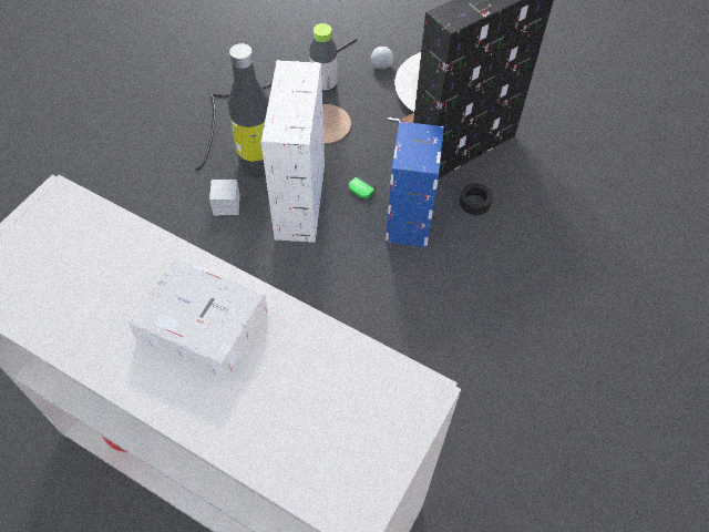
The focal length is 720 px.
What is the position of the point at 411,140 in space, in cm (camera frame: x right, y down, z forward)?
(7.8, -17.1, 98.8)

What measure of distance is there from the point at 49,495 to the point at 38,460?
0.05 meters

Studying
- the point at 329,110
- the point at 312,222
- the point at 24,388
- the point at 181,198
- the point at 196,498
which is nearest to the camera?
the point at 24,388

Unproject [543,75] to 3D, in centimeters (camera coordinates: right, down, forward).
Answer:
(34.0, -34.3, 130.6)

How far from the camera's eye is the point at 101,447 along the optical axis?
0.91m

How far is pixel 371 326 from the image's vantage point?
1021 mm

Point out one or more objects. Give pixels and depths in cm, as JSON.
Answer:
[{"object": "bottle", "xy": [325, 55], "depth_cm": 119.8}, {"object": "cube", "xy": [224, 197], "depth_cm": 109.5}, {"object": "box", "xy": [295, 150], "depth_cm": 92.9}]

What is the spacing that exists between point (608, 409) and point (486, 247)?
0.958ft

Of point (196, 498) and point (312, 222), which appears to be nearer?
point (196, 498)

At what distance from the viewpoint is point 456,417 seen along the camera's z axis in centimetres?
94.9

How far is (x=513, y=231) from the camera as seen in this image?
1115 millimetres

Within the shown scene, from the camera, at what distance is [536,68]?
4.323 ft

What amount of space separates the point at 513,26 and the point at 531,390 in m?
0.49

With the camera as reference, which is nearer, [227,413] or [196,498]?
[227,413]

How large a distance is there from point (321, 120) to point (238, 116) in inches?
4.79

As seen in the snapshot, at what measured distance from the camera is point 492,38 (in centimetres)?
97.8

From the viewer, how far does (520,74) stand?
3.575ft

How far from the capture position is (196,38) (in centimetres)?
135.1
